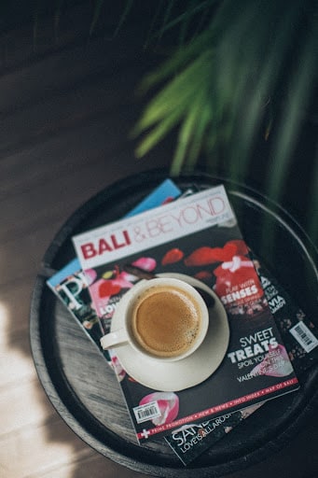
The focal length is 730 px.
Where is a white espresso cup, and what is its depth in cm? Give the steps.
Pixel: (160, 319)
Edges: (102, 337), (207, 310)
Apparent size = √((207 − 102)² + (337 − 310)²) = 108 px
Real size ≈ 12.9 cm
Depth = focal length × real size / apparent size = 730 × 12.9 / 108 = 87.2 cm
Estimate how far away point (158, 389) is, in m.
0.866
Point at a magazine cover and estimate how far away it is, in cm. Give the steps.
Pixel: (224, 272)
Edges: (153, 210), (235, 410)
Apparent size = √((235 − 153)² + (410 − 210)²) = 216 px
Real size ≈ 27.1 cm
Depth = focal length × real size / apparent size = 730 × 27.1 / 216 = 91.6 cm
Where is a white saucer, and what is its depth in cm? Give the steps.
Pixel: (182, 367)
Edges: (127, 372), (228, 329)
Apparent size = √((228 − 127)² + (372 − 329)²) = 110 px
Real size ≈ 13.2 cm
Depth = focal length × real size / apparent size = 730 × 13.2 / 110 = 87.6 cm
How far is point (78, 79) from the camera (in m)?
1.160
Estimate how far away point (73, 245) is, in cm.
95.1
